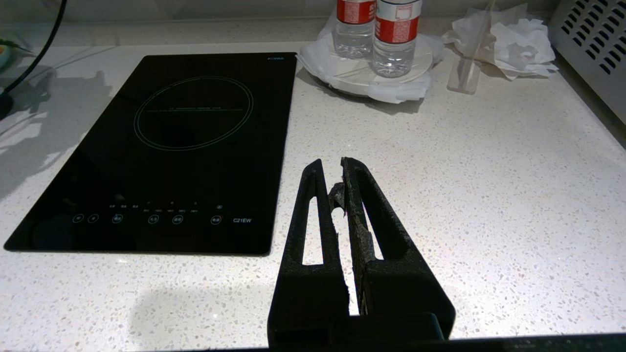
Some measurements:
Query: Between the desk seen at 489,195 and the spot at pixel 151,85, which is nearer the lens?
(A) the desk seen at 489,195
(B) the spot at pixel 151,85
Result: (A) the desk seen at 489,195
Query: For this image, is the camera closer to the spot at pixel 121,42 or not, when compared with the spot at pixel 505,200?
(A) No
(B) Yes
Result: (A) No
Query: Work out how far the spot at pixel 245,157 is from the camera's viewpoint.
(A) 17.3 in
(B) 8.3 in
(C) 3.9 in
Result: (A) 17.3 in
